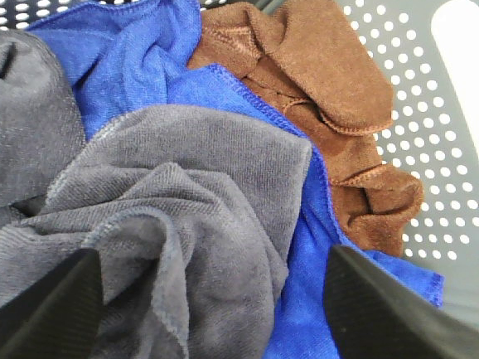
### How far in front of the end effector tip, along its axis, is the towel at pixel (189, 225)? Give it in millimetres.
~57 mm

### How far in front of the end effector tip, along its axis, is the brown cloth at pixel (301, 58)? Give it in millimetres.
~151 mm

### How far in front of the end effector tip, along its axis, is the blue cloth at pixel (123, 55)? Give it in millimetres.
~121 mm

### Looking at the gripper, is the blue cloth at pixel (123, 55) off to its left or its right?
left

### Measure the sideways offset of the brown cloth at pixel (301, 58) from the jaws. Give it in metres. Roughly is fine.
right: 0.06 m

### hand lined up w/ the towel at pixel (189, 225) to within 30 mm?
yes

